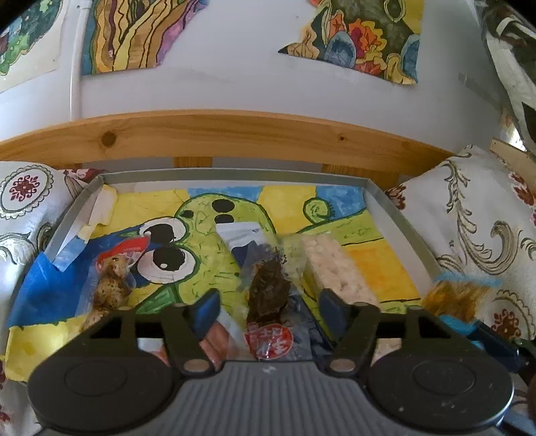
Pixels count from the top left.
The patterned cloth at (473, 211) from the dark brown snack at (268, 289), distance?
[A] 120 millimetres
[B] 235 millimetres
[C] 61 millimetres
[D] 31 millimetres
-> B
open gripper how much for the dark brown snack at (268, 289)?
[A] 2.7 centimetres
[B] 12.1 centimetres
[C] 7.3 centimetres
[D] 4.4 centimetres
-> A
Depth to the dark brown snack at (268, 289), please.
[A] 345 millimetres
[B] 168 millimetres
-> B
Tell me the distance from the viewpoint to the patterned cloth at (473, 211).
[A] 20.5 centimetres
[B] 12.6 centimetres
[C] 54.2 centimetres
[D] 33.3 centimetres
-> A
